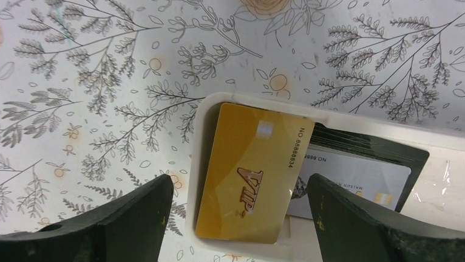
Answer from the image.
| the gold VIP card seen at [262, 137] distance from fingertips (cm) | 3 |
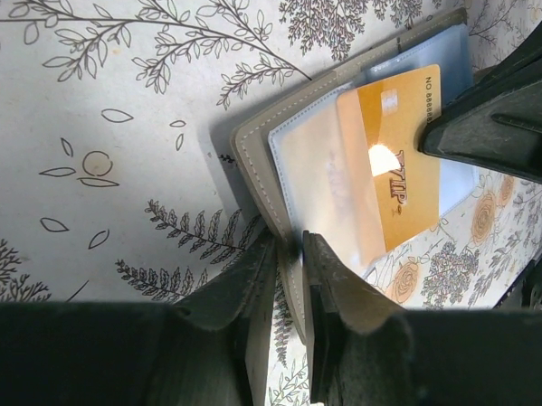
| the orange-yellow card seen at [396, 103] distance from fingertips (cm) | 8 |
